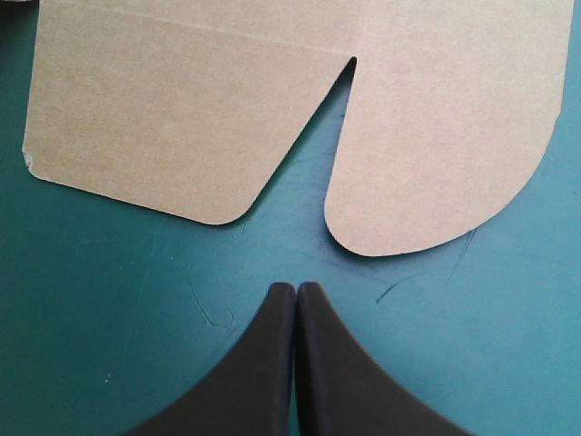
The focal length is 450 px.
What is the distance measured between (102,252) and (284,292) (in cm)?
13.0

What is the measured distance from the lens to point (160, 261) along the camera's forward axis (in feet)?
0.673

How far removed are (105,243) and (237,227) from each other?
0.063m

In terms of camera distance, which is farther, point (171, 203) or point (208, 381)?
point (171, 203)

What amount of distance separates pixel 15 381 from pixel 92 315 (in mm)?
41

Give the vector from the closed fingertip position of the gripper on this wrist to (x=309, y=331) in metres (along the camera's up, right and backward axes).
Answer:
(0.004, 0.003, 0.030)

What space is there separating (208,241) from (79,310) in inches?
2.54

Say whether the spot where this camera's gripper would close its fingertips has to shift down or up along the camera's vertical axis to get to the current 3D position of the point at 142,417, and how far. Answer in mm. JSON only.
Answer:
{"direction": "down", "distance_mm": 59}

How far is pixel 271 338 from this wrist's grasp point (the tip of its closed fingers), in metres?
0.034

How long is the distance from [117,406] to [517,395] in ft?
0.517

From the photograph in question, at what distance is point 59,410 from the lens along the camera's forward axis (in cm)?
19.1

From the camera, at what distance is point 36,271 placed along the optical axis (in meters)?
0.208

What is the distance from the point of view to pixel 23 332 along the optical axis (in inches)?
7.92

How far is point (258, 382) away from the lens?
73 mm

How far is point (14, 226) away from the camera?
21.4 cm

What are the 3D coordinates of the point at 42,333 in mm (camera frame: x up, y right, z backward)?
(-61, -109, -201)

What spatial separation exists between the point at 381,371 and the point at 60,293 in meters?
0.174

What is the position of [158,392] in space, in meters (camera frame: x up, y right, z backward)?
(-0.082, -0.055, -0.190)

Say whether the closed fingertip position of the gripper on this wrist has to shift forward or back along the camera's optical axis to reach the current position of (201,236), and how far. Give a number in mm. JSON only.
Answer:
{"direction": "forward", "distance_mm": 82}

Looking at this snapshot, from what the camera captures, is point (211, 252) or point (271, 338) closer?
point (271, 338)

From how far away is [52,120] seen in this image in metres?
0.217

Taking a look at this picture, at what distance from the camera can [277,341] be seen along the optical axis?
0.289ft

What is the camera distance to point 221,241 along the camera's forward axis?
0.666ft

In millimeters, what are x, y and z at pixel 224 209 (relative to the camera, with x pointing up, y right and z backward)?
(-6, -29, -201)

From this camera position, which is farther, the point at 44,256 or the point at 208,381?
the point at 44,256
